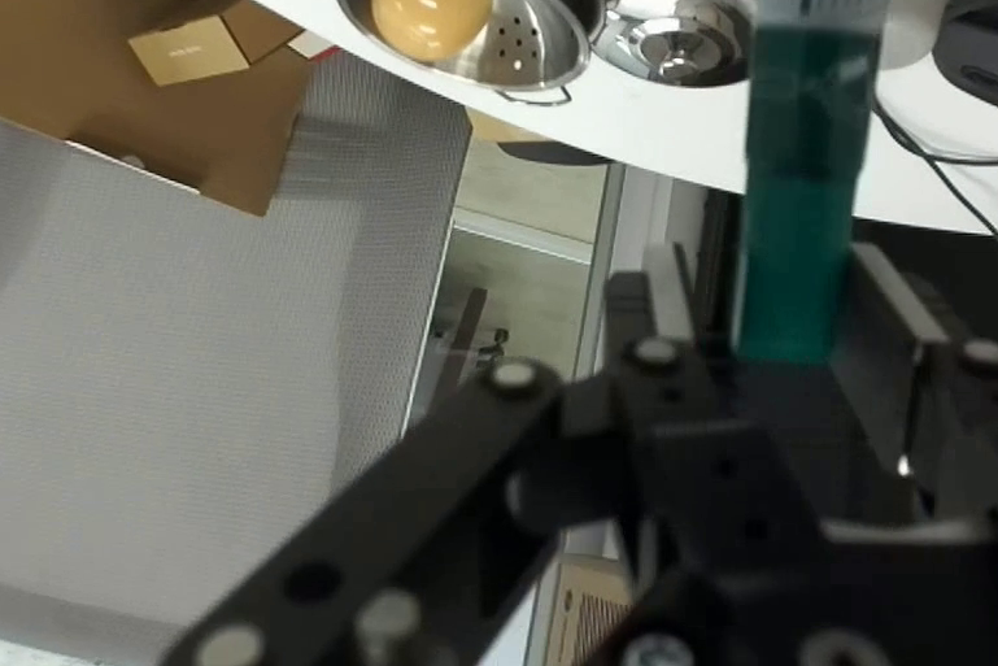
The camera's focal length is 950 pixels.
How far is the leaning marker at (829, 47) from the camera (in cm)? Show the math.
True span ≈ 1.8 cm
Edges: (753, 40), (879, 52)
Span in the image = √((879 − 753)² + (52 − 40)²) = 127 px
Distance from the camera = focal length × true span / span in the image = 950 × 1.8 / 127 = 13.5 cm
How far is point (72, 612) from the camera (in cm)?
73.9
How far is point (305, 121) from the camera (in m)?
0.821
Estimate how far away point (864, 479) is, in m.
0.735
